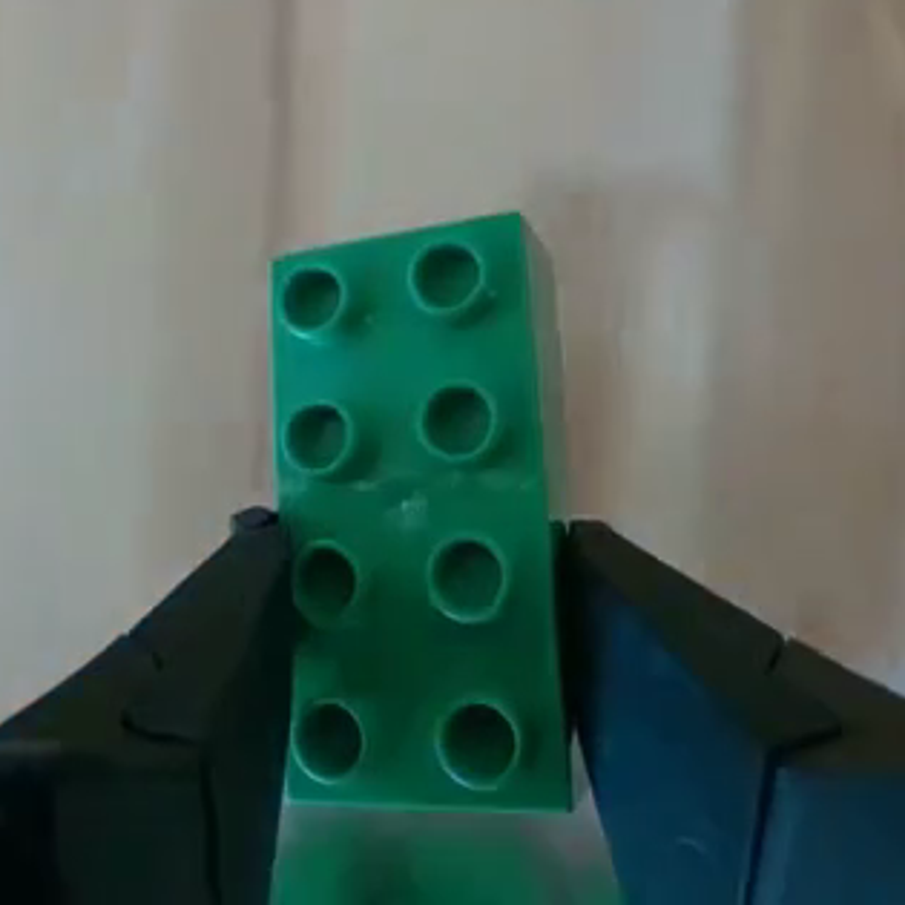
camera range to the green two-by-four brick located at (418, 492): 9.6cm.
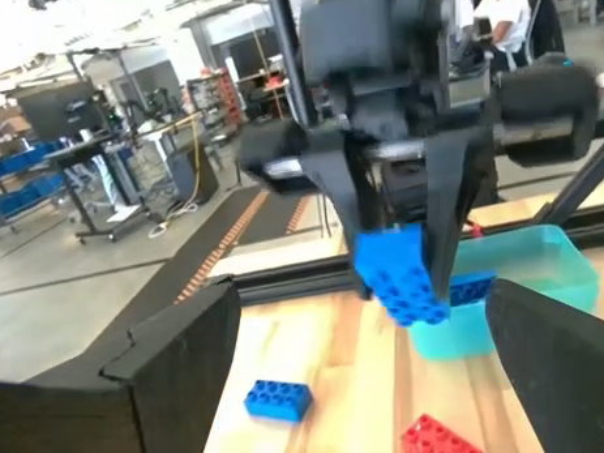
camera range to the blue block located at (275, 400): 42.3cm.
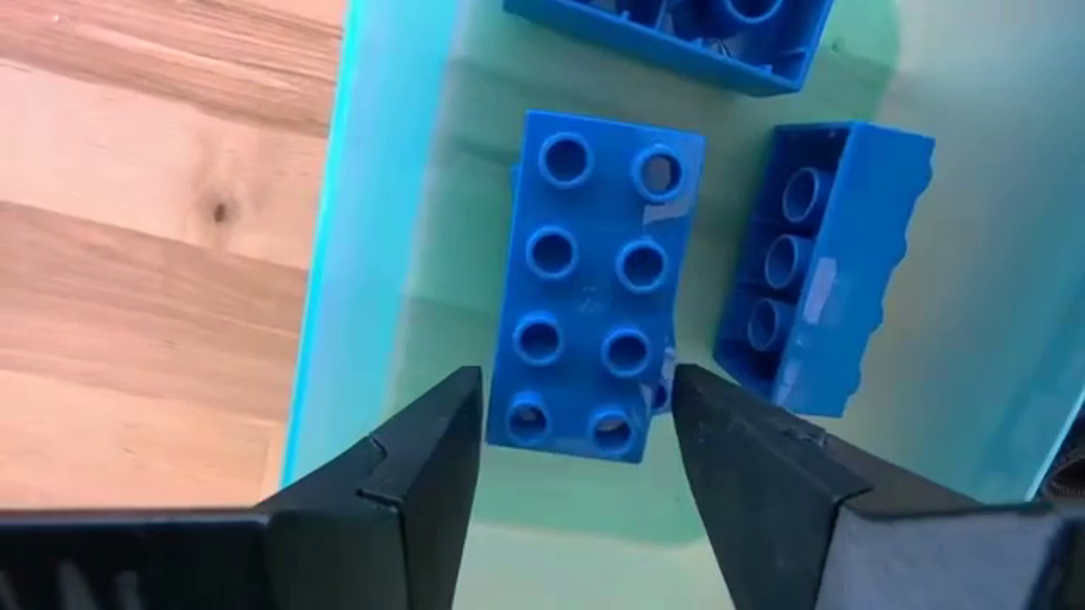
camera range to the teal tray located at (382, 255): 13.7cm.
